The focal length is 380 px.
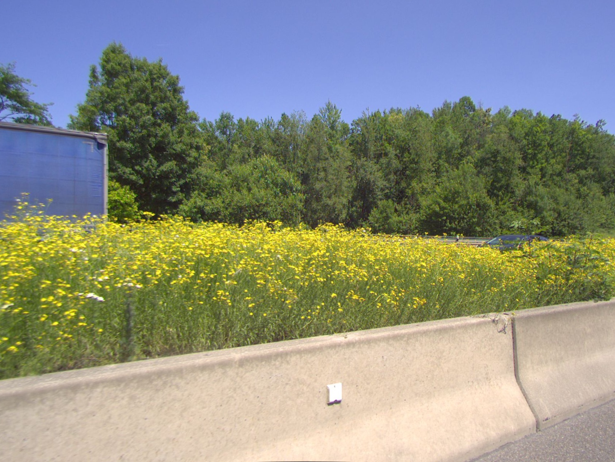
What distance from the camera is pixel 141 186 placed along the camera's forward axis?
11.7m

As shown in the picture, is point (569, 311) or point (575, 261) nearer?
point (569, 311)

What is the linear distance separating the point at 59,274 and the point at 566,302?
14.5 ft

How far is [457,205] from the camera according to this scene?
4440 centimetres

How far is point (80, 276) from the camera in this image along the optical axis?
2.16 meters

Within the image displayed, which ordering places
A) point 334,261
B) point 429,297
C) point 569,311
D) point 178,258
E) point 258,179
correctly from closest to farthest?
1. point 178,258
2. point 334,261
3. point 429,297
4. point 569,311
5. point 258,179

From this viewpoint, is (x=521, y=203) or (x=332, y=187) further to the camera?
(x=521, y=203)

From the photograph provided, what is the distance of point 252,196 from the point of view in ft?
76.6

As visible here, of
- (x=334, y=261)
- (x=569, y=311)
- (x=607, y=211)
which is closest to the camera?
(x=334, y=261)

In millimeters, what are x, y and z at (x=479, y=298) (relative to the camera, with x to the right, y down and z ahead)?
(1647, 627, 3631)

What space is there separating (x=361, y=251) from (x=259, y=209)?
21.2 m

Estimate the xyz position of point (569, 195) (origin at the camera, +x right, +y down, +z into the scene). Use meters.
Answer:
(38.24, -4.99, 55.28)

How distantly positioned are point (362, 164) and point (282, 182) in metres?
25.2

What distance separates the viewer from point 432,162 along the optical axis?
60.7 metres

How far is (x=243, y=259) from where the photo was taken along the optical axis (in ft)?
8.63

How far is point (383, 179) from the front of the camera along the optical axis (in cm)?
5088

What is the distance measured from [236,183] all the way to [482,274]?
76.1ft

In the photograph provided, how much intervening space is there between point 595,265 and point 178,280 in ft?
15.6

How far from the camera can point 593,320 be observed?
3837mm

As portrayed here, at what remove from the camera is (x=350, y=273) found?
106 inches

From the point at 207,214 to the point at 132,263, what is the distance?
21.9m

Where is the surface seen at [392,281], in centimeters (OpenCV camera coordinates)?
(71, 41, 317)

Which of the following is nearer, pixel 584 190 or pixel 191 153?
pixel 191 153
